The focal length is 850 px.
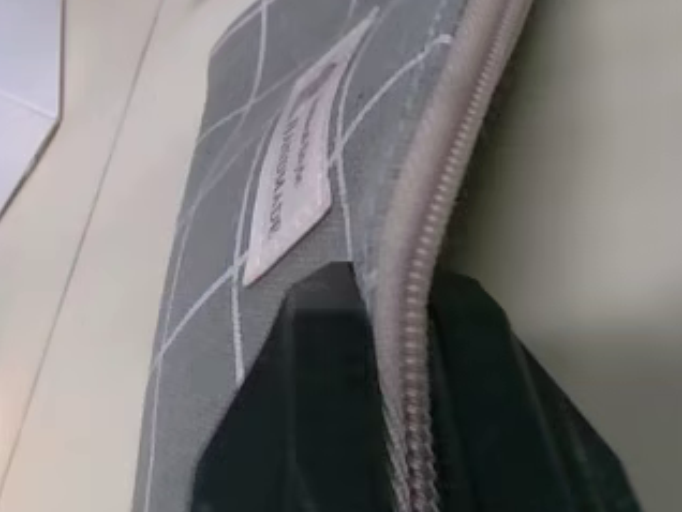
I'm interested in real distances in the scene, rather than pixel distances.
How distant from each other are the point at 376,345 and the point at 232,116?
139 mm

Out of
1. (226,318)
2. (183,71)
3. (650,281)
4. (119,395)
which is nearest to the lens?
(650,281)

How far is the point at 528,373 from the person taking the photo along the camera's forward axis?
0.245 feet

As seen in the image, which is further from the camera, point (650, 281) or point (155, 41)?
point (155, 41)

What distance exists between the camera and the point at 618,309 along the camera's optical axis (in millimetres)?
112

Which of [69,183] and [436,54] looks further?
[69,183]

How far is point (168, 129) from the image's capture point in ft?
0.932

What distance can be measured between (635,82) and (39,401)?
0.746 ft

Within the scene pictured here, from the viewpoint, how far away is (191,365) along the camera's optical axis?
0.477ft

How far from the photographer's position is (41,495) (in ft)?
0.824

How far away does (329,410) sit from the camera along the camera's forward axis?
0.222ft

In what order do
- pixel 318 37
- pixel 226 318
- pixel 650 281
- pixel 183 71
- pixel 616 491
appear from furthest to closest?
pixel 183 71
pixel 318 37
pixel 226 318
pixel 650 281
pixel 616 491

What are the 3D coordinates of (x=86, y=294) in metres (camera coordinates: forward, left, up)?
(0.286, 0.087, -0.013)

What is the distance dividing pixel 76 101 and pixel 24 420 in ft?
0.554

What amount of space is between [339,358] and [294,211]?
63 millimetres

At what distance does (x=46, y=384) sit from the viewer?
28.4 centimetres

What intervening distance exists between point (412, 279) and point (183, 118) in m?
0.208

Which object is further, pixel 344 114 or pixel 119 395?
pixel 119 395

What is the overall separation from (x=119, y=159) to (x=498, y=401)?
26.7 centimetres

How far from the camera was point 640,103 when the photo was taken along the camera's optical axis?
0.122 meters

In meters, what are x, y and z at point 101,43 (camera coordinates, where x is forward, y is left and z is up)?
(0.399, 0.115, 0.102)

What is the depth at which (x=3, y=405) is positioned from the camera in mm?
312

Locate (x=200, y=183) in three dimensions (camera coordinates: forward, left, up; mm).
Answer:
(186, 31, 16)
